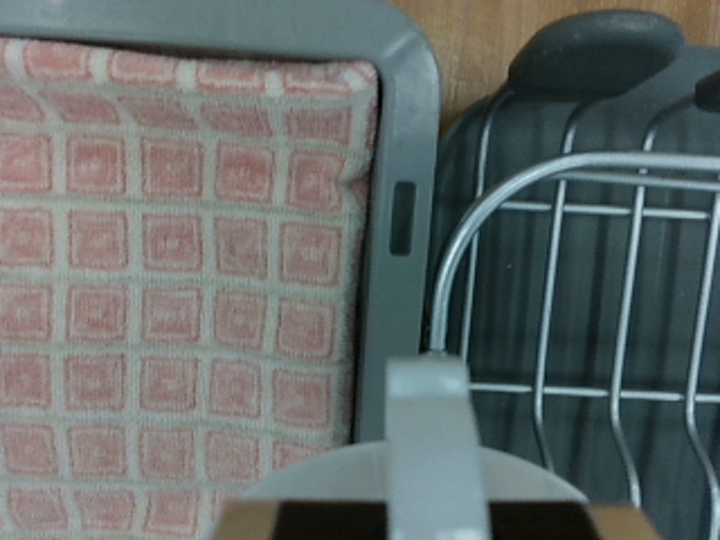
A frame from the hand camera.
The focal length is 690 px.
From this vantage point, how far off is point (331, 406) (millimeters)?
211 mm
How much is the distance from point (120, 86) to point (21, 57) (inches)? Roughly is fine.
1 in
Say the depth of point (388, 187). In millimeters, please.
191 mm
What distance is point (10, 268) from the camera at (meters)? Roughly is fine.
0.21 m
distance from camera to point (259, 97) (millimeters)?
181 mm
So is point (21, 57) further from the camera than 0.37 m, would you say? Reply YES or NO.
NO
